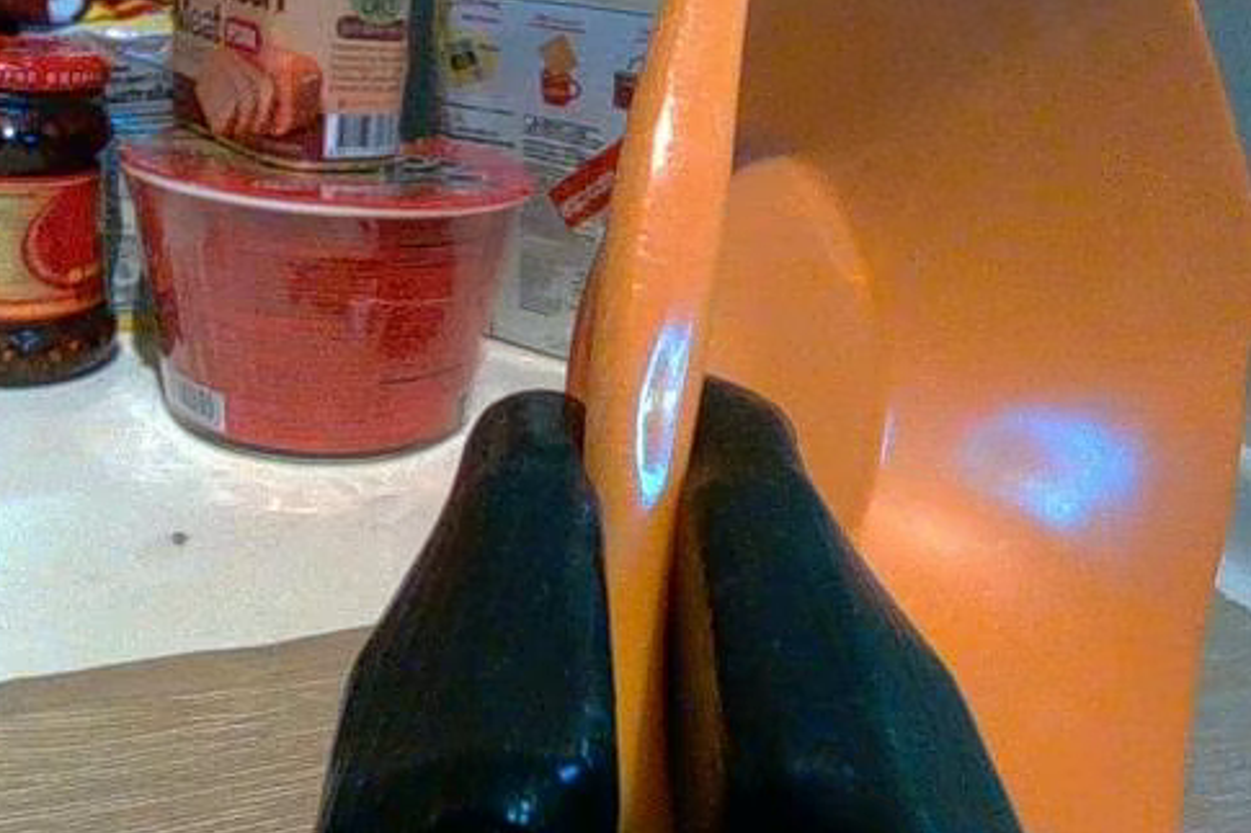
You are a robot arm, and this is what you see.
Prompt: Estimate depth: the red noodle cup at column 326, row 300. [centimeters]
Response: about 29.7 centimeters

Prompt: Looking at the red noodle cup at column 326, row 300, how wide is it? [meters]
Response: about 0.102 meters

